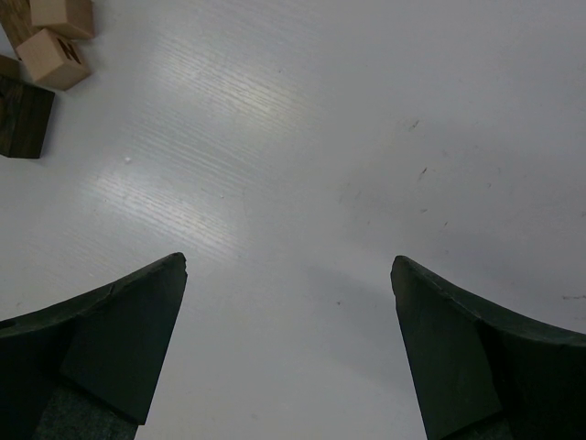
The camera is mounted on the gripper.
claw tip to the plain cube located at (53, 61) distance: 25 centimeters
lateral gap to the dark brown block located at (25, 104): Left by 21 centimeters
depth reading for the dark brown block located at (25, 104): 28 centimeters
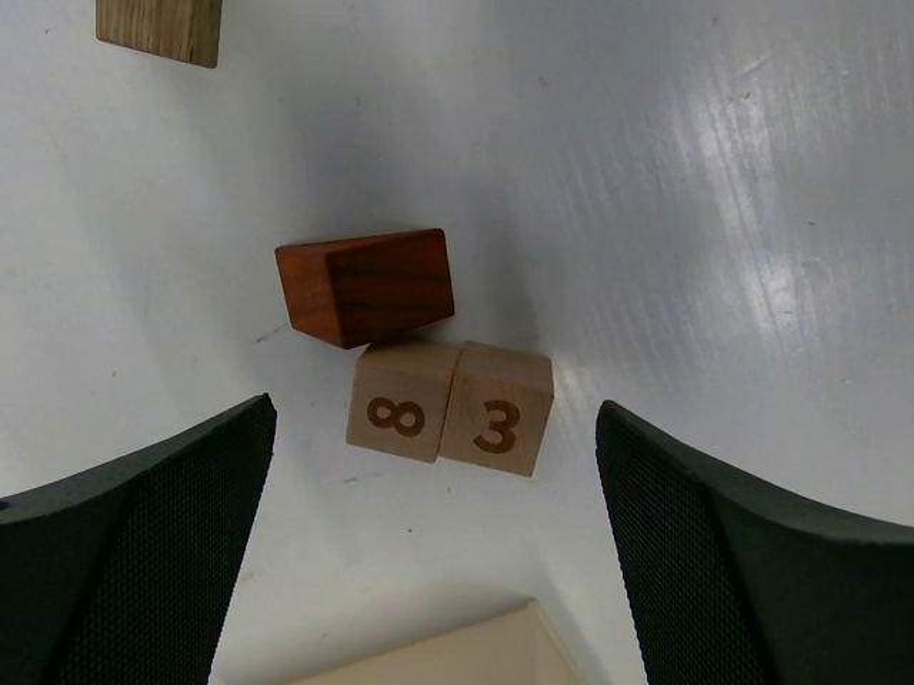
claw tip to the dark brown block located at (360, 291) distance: 4 centimeters
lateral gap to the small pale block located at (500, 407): Right by 2 centimeters
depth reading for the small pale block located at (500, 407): 17 centimeters
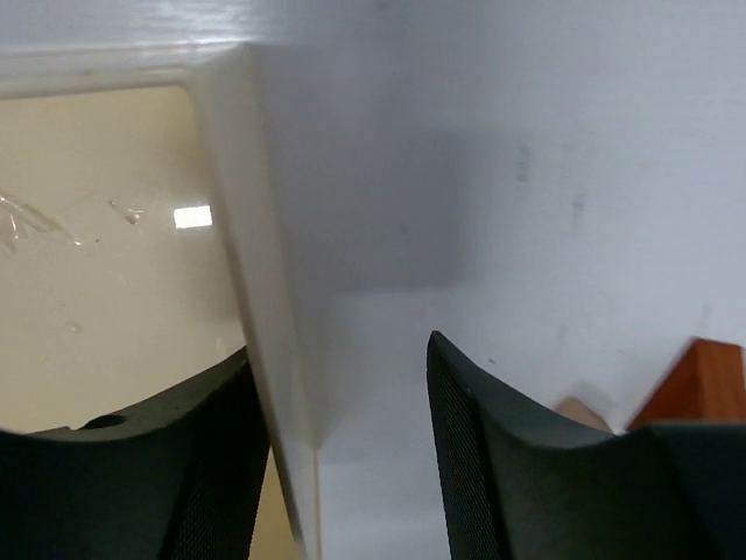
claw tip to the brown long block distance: 15 centimeters
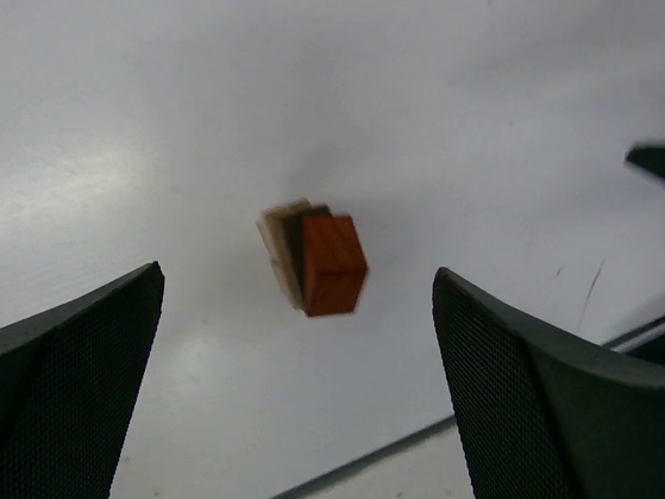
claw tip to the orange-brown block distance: 11 centimeters
